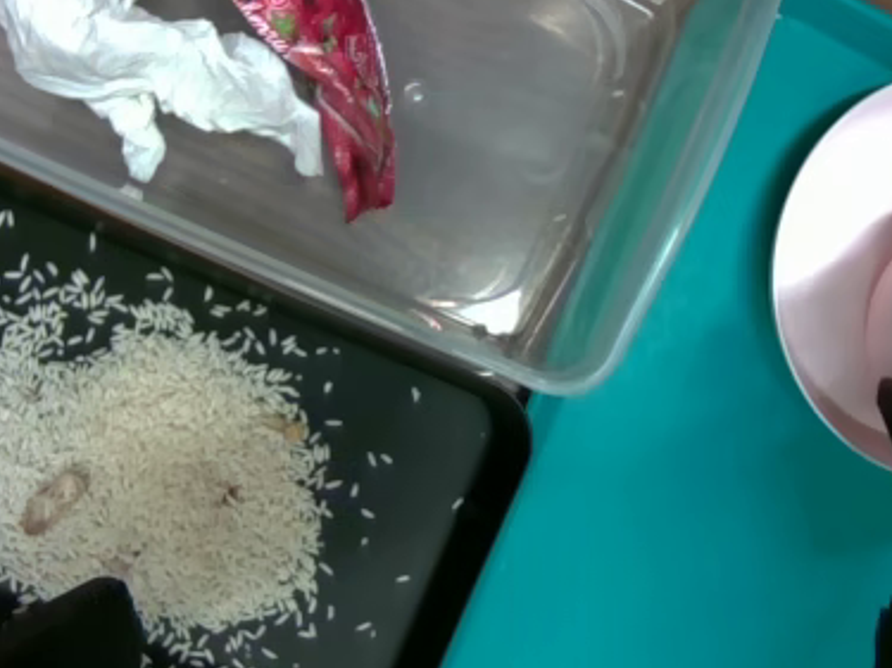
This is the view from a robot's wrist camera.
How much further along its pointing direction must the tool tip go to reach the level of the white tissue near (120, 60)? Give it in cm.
Still 21.6 cm.
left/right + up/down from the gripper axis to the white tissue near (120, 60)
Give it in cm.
Go 13.9 cm to the left and 4.5 cm up.
